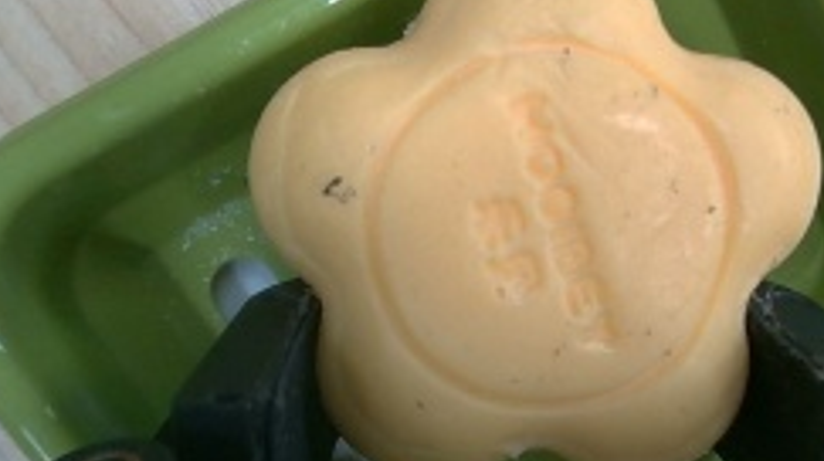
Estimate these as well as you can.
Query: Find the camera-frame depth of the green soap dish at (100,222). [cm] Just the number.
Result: 10.8
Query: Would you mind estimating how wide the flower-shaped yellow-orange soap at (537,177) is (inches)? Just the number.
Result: 2.1
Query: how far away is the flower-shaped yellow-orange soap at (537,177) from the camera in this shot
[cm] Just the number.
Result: 6.4
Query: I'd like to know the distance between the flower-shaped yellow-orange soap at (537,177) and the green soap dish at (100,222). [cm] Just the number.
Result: 7.6
